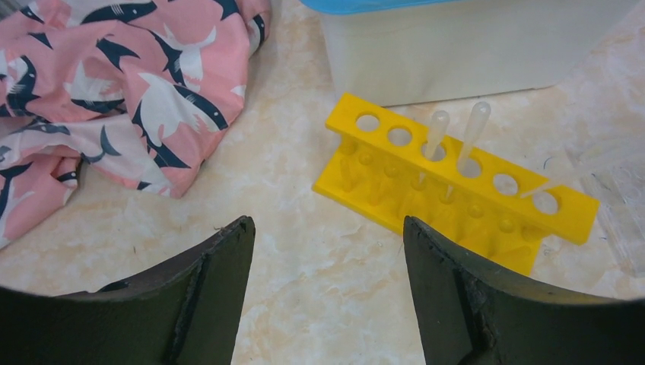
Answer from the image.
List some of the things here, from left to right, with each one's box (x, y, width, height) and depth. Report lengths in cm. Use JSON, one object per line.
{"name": "pink patterned cloth", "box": [0, 0, 270, 248], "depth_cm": 35.5}
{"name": "white plastic container", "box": [301, 0, 339, 106], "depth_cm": 30.8}
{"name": "yellow test tube rack", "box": [313, 94, 286, 181], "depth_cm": 36.1}

